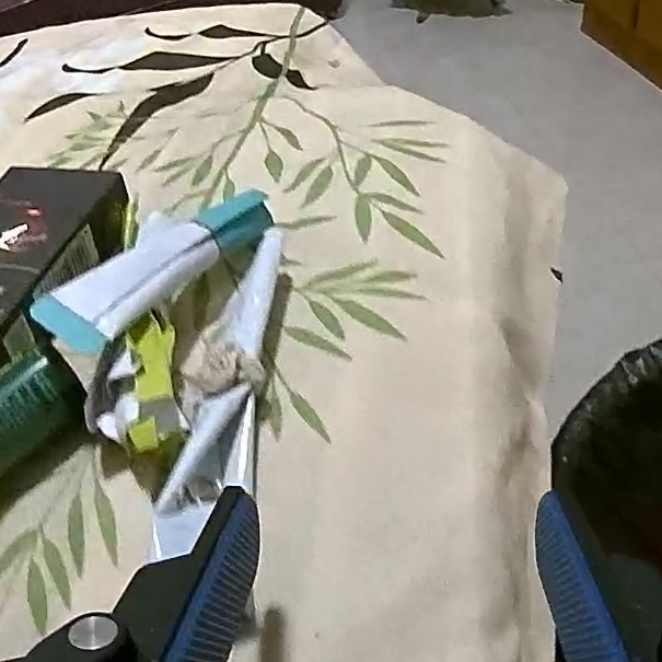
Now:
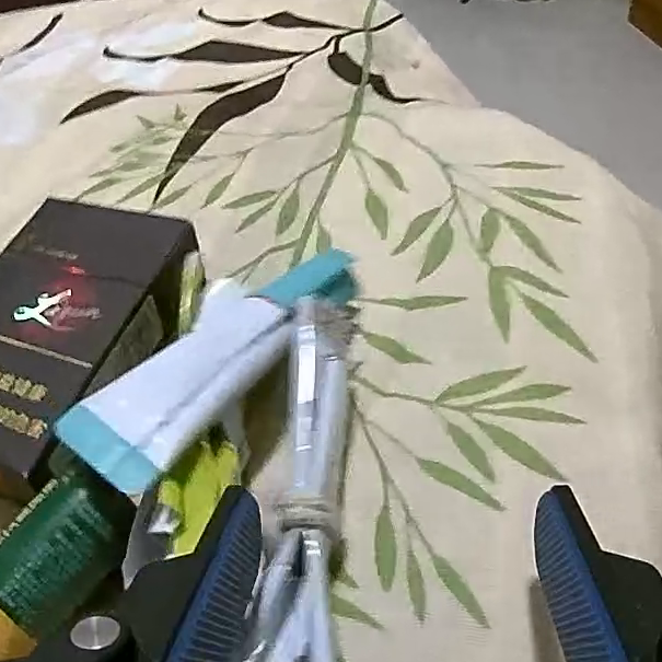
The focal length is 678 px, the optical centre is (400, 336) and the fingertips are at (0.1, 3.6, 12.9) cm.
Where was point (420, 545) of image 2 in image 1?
[284, 390]
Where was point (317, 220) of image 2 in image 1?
[226, 174]
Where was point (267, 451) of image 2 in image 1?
[197, 332]
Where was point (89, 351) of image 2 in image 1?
[39, 262]
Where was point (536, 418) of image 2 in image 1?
[383, 295]
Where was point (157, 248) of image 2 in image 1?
[94, 192]
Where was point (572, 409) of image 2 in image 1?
[416, 289]
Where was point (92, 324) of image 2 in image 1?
[42, 244]
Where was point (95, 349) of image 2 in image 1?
[44, 260]
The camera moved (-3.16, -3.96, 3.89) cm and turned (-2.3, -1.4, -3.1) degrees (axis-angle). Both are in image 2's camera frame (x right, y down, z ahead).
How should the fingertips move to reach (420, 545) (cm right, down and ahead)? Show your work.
In image 1: (284, 390)
Lens distortion: small
With the camera's turn undone = (284, 390) rotated by (2.3, 1.4, 3.1) degrees = (299, 357)
Disparity in y = 357 − 545 = -188 px
Pixels from centre = 357 − 336 = 21 px
Depth = (focal length × move down − pixels from centre × move ahead) / disparity = (678 × (-3.96) − 21 × 3.89) / (-188) = (-2684.88 − 81.69) / (-188) = -2766.57 / (-188) = 14.7 cm
Right of the camera ≈ 0.5 cm
Down from the camera ≈ 4.7 cm
Offset = (right, down, depth) − fingertips = (0.5, 4.7, 14.7) − (0.1, 3.6, 12.9) = (0.4, 1.1, 1.8) cm
Is that point where the fingertips would close? maybe
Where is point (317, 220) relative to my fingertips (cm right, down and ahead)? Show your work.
In image 1: (226, 174)
Lens distortion: too large to triangulate
Depth ≈ 21.2 cm
Right of the camera = (x − centre x) × depth / focal length = (317 − 400) × 21.2 / 678 = -2.6 cm
Down from the camera = (y − centre y) × depth / focal length = (220 − 336) × 21.2 / 678 = -3.6 cm
Offset = (right, down, depth) − fingertips = (-2.6, -3.6, 21.2) − (0.1, 3.6, 12.9) = (-2.7, -7.2, 8.3) cm
Is that point where the fingertips would close? no
